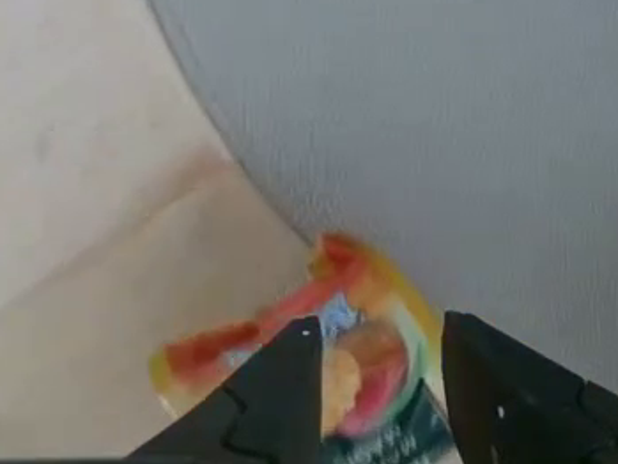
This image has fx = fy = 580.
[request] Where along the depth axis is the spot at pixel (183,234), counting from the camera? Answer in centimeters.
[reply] about 13.5 cm
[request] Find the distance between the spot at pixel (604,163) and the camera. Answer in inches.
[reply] about 5.9 in
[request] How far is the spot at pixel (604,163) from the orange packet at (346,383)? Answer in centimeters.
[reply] about 9.0 cm
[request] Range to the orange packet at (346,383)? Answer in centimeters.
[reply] about 13.6 cm
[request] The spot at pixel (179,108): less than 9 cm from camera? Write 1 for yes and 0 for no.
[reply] 0
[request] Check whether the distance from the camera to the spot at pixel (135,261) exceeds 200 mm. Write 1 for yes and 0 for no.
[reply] 0
